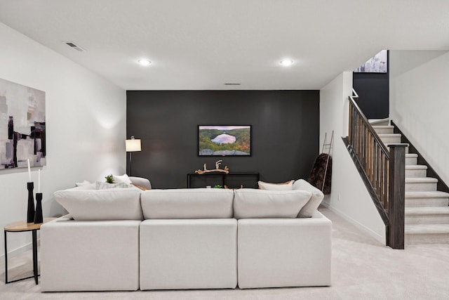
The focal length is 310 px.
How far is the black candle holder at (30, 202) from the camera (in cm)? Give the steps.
Edge pixels: (30, 181), (30, 222)
Actual size: about 38.7 cm
Size in pixels = 222 - 181 = 41 px
Depth = focal length * actual size / size in pixels = 310 * 38.7 / 41 = 292.6 cm
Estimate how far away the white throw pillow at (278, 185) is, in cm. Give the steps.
Edge pixels: (258, 185), (292, 184)
Actual size: about 36.4 cm
Size in pixels = sqrt((292 - 258)^2 + (185 - 184)^2) = 34 px
Depth = focal length * actual size / size in pixels = 310 * 36.4 / 34 = 331.9 cm
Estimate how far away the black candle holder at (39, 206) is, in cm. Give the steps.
Edge pixels: (38, 192), (38, 223)
Actual size: about 29.2 cm
Size in pixels = 223 - 192 = 31 px
Depth = focal length * actual size / size in pixels = 310 * 29.2 / 31 = 292.0 cm
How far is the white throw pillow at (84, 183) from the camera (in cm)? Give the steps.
Edge pixels: (75, 185), (90, 182)
Actual size: about 20.6 cm
Size in pixels = sqrt((90 - 75)^2 + (185 - 182)^2) = 15 px
Depth = focal length * actual size / size in pixels = 310 * 20.6 / 15 = 425.7 cm
